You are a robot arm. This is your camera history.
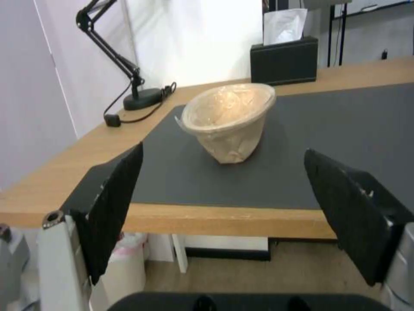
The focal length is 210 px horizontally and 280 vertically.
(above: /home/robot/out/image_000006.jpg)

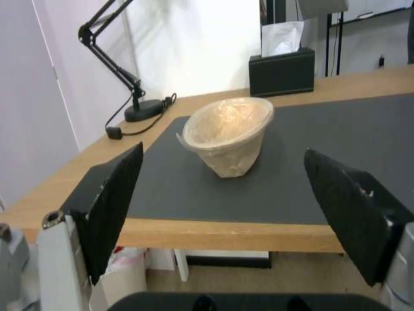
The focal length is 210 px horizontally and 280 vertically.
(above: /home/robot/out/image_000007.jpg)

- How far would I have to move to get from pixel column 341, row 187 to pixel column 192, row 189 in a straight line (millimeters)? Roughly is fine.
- Around 278 millimeters, point to point.
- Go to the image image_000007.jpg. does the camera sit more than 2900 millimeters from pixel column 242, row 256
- No
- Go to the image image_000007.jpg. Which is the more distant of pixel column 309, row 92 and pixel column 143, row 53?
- Pixel column 143, row 53 is the farther one.
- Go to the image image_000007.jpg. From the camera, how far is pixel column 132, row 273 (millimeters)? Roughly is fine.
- It's about 1019 millimeters away.
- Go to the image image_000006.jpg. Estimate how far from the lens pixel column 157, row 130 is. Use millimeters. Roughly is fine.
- It's roughly 527 millimeters from the lens.
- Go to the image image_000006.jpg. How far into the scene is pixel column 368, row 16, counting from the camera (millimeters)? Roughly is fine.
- I'd say 2327 millimeters.
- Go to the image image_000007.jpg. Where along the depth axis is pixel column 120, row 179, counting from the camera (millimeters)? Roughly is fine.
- Roughly 101 millimeters.
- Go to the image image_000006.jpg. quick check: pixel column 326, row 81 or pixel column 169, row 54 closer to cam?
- Pixel column 326, row 81 is closest.
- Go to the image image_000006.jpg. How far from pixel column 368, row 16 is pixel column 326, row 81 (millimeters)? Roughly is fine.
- Straight line: 2482 millimeters.
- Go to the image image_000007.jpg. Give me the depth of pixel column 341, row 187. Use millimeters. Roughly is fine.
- Roughly 92 millimeters.
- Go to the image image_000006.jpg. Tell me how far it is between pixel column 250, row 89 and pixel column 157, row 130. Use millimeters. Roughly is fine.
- Around 244 millimeters, point to point.
